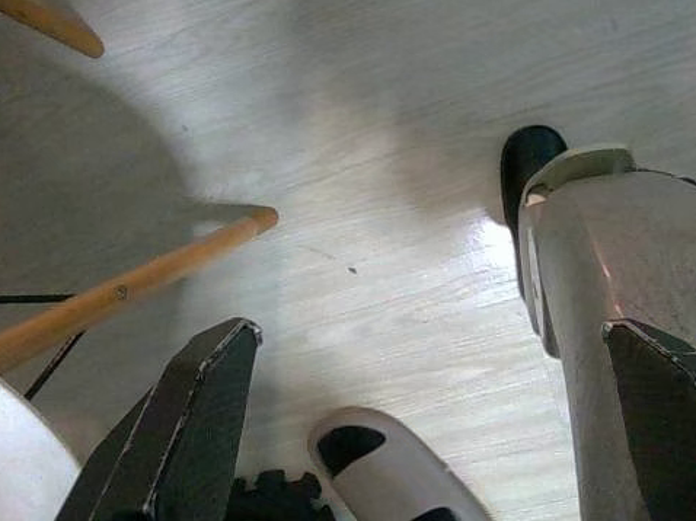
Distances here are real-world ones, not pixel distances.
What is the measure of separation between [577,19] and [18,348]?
51.3 centimetres

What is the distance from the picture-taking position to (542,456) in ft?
2.159

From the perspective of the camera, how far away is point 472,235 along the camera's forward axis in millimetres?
599

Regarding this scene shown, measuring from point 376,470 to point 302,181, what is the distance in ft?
1.102

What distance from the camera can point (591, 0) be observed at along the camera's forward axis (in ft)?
1.704

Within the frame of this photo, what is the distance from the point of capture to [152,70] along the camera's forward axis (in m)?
0.614

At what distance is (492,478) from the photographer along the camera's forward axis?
67.8 cm

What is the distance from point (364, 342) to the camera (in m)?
0.656

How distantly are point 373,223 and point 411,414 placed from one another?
22.6cm

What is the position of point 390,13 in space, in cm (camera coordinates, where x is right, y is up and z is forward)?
(4.1, 23.0, 55.2)

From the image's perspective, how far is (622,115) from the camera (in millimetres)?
544

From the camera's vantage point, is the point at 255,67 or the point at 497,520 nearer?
the point at 255,67

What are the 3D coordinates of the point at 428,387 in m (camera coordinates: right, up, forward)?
(0.091, -0.143, 0.661)

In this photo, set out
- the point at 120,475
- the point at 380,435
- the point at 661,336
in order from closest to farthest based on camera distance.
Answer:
the point at 120,475
the point at 661,336
the point at 380,435

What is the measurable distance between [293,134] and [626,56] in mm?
326

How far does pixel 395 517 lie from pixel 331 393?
0.154 meters

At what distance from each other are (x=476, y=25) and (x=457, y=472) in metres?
0.486

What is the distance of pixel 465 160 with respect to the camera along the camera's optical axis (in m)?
0.578

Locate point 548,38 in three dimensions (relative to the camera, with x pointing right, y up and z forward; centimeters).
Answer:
(18.5, 20.5, 53.5)

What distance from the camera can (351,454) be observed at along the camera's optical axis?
2.255 ft

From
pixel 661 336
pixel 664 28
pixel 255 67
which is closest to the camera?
pixel 661 336

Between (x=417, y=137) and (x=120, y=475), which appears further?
(x=417, y=137)

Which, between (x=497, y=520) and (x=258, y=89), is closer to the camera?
(x=258, y=89)
